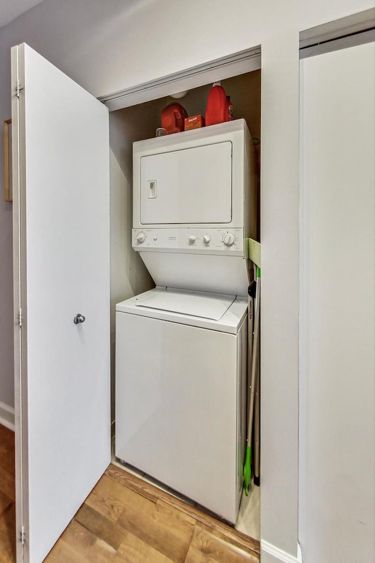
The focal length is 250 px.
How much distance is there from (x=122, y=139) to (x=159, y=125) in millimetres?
630

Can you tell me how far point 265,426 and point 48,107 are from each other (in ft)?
5.58

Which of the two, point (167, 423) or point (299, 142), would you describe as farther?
point (167, 423)

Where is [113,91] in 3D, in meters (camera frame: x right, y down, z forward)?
(-0.40, -1.02, 1.33)

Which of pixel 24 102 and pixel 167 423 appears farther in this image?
pixel 167 423

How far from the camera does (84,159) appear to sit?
1.30m

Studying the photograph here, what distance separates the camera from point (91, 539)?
1.21m

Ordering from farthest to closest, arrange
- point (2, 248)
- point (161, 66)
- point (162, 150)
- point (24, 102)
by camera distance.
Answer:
point (2, 248) > point (162, 150) > point (161, 66) > point (24, 102)

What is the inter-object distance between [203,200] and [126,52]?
2.76 ft

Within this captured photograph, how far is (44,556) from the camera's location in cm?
112

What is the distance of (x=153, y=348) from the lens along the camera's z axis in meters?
1.40

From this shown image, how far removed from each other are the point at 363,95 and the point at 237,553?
204 centimetres

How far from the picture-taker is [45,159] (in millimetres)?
1080

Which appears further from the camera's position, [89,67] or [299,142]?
[89,67]

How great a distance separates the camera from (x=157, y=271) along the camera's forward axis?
174cm

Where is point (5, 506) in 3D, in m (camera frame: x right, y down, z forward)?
(-0.98, 1.21, 1.33)

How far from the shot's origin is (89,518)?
130cm

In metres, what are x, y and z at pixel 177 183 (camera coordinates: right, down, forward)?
(-0.06, -0.56, 1.41)

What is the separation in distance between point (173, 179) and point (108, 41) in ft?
2.56

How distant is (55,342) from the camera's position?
1.17 metres

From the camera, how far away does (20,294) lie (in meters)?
1.04

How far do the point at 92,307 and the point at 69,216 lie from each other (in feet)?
1.64

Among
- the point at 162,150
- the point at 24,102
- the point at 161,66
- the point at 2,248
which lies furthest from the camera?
the point at 2,248
